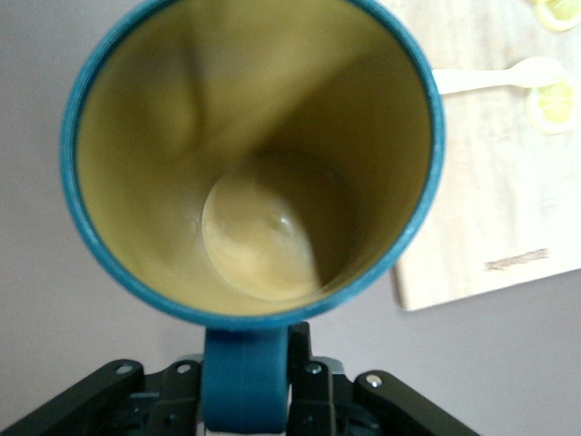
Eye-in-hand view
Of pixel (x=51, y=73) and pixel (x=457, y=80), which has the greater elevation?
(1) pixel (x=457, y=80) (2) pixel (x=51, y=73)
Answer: (1) pixel (x=457, y=80)
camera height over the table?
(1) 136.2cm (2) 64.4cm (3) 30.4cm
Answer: (3) 30.4cm
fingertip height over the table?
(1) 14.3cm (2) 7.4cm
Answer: (1) 14.3cm
